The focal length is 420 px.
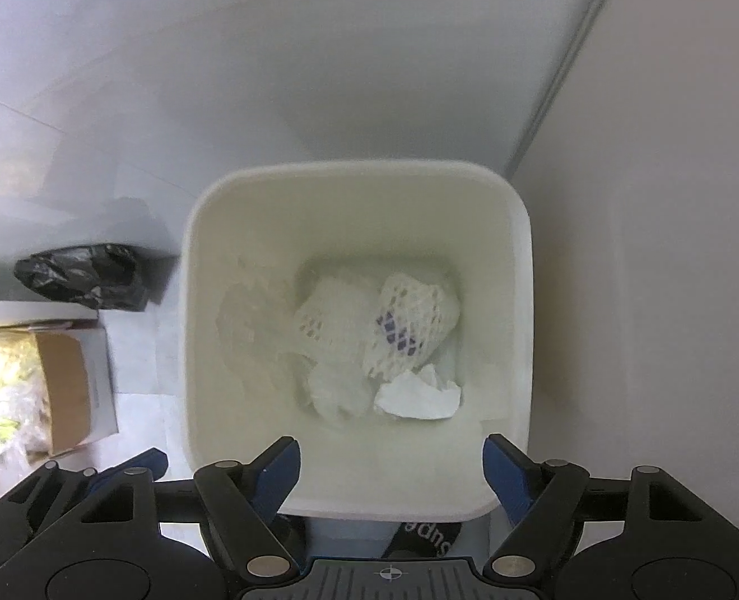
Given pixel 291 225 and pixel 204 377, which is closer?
pixel 204 377

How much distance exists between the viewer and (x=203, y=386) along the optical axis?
0.853 feet

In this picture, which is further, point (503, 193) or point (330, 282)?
point (330, 282)

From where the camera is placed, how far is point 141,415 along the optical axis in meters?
0.77

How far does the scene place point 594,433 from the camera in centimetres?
19.9

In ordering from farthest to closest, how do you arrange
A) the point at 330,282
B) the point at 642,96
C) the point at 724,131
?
the point at 330,282 → the point at 642,96 → the point at 724,131

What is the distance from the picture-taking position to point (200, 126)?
23.9 cm

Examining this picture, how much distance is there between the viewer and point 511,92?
206 mm

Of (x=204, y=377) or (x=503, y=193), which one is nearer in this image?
(x=503, y=193)

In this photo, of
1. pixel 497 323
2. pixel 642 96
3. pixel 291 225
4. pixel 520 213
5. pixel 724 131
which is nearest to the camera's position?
pixel 724 131

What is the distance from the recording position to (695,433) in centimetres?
10.7

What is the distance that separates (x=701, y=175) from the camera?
9.9cm

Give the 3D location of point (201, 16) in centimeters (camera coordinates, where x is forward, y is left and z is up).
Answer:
(13.7, 7.2, 12.1)

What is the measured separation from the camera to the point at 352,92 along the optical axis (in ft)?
0.69

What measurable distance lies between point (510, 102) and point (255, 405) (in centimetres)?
29.1

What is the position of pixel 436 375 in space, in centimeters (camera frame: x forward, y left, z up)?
(39.2, -6.3, -7.2)

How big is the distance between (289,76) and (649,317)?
0.20 meters

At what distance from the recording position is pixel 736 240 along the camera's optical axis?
8.5 centimetres

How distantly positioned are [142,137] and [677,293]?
30.7 centimetres

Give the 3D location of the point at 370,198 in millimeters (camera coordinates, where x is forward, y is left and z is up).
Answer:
(274, 0, 67)

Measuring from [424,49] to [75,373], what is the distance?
839mm

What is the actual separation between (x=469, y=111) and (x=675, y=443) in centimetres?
21.0

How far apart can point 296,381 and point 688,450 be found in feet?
1.14
